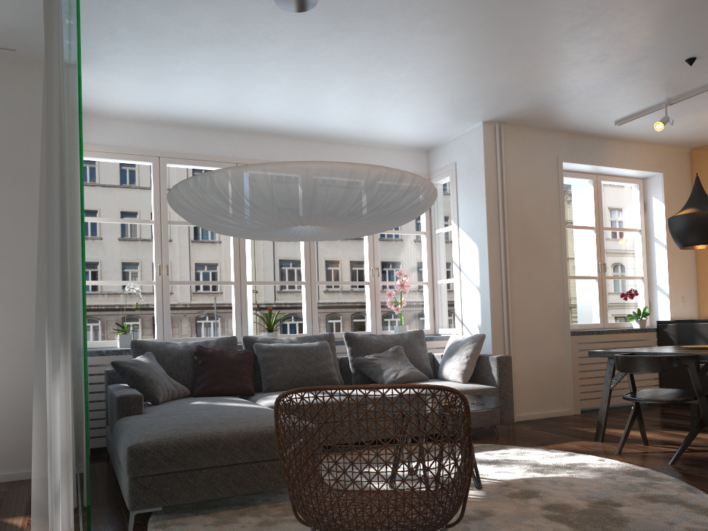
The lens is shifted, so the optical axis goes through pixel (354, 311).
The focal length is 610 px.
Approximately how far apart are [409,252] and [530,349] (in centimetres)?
5011

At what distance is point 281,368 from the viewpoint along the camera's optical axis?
4.84 metres

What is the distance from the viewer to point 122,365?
4164 millimetres

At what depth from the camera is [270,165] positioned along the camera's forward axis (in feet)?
8.79

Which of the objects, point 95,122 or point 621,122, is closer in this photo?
point 95,122

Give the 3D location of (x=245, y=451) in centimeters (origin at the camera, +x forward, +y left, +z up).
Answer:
(302, 53, -69)

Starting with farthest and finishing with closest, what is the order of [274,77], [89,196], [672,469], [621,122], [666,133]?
[89,196]
[666,133]
[621,122]
[274,77]
[672,469]

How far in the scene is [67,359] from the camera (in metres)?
2.63

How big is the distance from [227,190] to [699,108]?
4756mm

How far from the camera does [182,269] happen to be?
58270 millimetres

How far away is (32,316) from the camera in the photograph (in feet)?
13.3

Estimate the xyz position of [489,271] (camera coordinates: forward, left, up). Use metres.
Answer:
(5.63, -1.24, 0.37)

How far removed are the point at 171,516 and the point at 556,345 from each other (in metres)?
4.14

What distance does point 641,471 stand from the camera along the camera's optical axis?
3.59 meters

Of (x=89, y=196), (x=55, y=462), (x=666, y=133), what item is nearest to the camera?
(x=55, y=462)

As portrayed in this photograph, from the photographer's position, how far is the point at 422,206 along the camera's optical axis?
3.23m

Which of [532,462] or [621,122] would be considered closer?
[532,462]

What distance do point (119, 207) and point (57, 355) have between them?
6033 cm

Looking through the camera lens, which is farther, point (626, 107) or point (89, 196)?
point (89, 196)

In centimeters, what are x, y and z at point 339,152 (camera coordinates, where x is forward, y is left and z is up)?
(609, 14, 158)

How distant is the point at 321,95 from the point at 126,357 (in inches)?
103

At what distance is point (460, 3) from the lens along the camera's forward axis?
11.8ft

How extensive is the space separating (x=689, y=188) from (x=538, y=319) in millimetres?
2656
